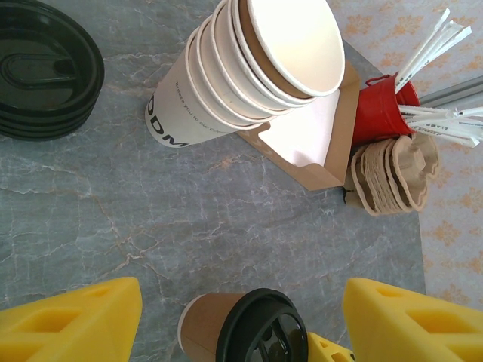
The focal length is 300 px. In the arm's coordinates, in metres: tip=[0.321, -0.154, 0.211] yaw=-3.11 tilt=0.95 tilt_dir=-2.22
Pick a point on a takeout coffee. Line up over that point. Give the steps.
Takeout coffee: at (207, 324)
Spot straight below the gripper: (84, 269)
Gap right in the image ≈ 0.087 m
Gap up in the image ≈ -0.046 m
Image right, in the arm's axes = (cos(yaw), sin(yaw)) = (cos(-3.11), sin(-3.11)) = (-1.000, -0.032)
Image up, in the arm's axes = (-sin(yaw), cos(yaw)) = (0.032, -1.000)
Move = gap right · image right + gap up · image up = 0.087 · (-1.000, -0.032) + (-0.046) · (0.032, -1.000) = (-0.088, 0.043) m
New position = tip + move = (0.321, -0.154) + (-0.088, 0.043) = (0.233, -0.111) m
Distance to move = √((-0.088)² + 0.043²) = 0.098 m
Lined up already (within 0.02 m)? 0.098 ≥ 0.02, so no
